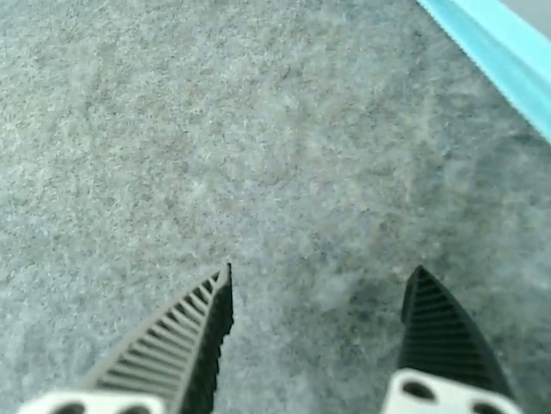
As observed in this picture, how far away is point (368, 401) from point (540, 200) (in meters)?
0.09

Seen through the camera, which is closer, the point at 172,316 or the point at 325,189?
the point at 172,316

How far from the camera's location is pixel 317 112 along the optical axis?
165mm

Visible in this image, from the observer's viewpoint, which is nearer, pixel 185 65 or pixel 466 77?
pixel 466 77

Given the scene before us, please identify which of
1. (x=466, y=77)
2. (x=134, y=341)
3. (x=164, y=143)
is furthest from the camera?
(x=164, y=143)

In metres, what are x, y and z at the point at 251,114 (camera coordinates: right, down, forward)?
(-0.010, -0.043, 0.173)

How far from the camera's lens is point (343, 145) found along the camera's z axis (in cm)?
15.7

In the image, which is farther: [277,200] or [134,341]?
[277,200]

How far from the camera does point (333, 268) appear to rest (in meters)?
0.14

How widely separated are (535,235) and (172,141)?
0.487ft

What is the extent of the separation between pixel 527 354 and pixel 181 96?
17.2cm

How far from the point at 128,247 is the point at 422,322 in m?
0.12

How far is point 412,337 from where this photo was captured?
0.09 meters

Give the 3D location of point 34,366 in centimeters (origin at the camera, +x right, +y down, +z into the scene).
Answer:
(-10.3, 6.6, 16.6)

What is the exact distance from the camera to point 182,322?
0.10 meters

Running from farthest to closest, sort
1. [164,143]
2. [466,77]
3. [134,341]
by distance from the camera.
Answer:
1. [164,143]
2. [466,77]
3. [134,341]

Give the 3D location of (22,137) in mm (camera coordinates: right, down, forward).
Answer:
(-131, -39, 203)

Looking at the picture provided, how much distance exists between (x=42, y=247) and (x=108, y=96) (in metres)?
0.08

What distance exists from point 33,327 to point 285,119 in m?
0.14

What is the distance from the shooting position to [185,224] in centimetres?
16.5

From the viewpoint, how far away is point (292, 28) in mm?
180

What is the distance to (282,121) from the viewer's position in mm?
168

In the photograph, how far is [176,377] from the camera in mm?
81
